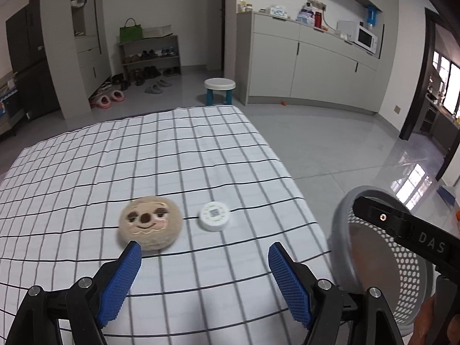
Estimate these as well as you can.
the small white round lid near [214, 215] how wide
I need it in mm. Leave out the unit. 38
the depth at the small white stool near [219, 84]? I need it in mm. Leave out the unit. 1370
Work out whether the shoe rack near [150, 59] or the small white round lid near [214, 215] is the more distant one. shoe rack
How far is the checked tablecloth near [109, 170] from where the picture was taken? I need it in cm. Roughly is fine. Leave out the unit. 32
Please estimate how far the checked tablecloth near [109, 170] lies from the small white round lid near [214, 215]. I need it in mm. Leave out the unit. 210
